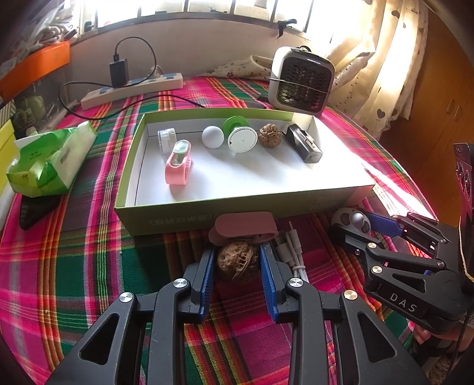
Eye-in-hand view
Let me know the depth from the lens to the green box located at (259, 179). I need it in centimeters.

18.3 centimeters

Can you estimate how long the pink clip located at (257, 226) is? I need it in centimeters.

4.7 centimeters

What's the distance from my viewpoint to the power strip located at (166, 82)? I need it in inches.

12.6 inches

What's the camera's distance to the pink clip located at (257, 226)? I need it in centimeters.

12.5 centimeters

